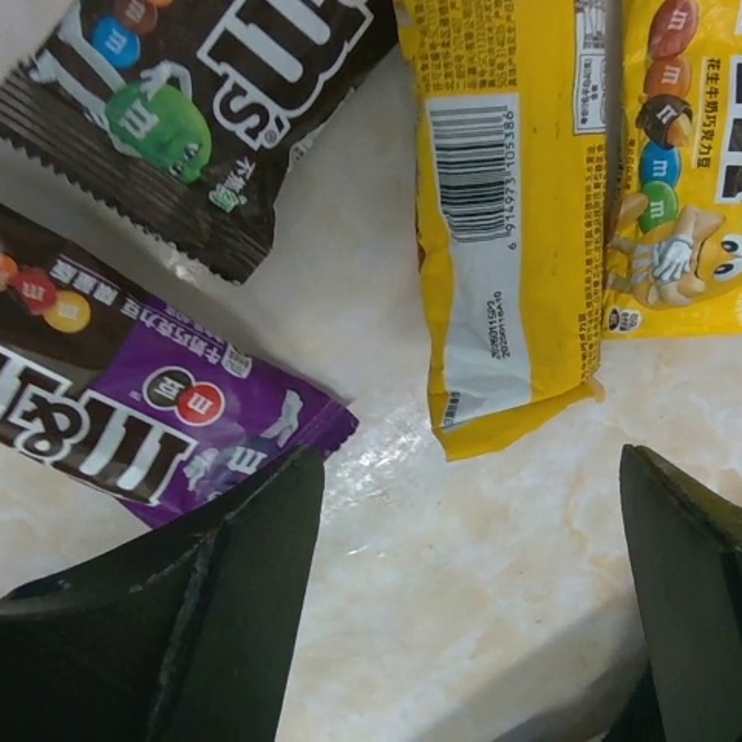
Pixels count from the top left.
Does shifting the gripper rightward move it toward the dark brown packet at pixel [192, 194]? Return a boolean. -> False
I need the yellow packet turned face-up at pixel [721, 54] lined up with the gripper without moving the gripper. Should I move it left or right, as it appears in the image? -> Left
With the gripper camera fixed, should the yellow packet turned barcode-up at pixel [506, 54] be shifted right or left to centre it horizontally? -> Left
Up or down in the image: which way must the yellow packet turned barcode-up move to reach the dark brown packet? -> Down
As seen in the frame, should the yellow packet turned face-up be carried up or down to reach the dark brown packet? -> Down
